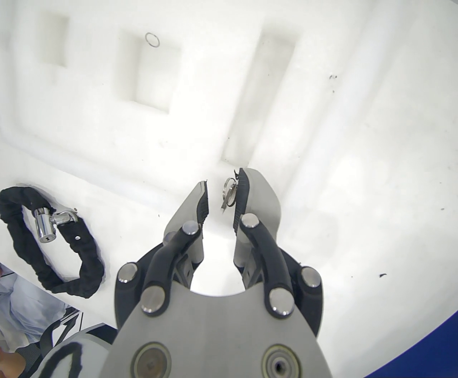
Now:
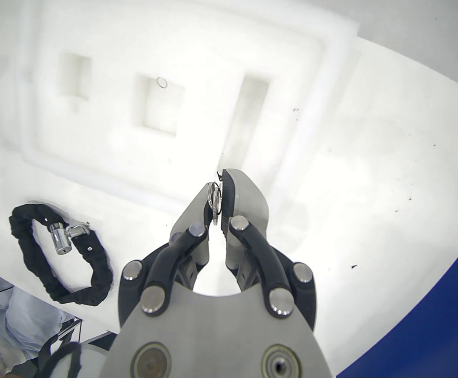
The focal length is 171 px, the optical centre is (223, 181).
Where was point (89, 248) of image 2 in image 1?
[77, 237]
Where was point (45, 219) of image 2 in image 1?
[31, 203]
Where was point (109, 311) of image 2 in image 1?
[102, 304]
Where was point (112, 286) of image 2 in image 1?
[104, 278]
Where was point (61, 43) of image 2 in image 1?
[41, 0]
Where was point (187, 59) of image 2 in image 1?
[186, 6]
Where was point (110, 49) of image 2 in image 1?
[92, 0]
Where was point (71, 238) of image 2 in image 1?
[57, 225]
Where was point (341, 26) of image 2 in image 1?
out of view
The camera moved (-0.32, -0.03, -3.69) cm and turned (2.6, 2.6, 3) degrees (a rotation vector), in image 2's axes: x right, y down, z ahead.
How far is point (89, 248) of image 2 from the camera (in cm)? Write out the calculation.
Same point in image 1: (77, 237)
Lens distortion: too large to triangulate
Depth by eye ≈ 25.7 cm
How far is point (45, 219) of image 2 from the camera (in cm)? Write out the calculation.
Same point in image 1: (31, 203)
Lens distortion: too large to triangulate
Depth by eye ≈ 24.3 cm
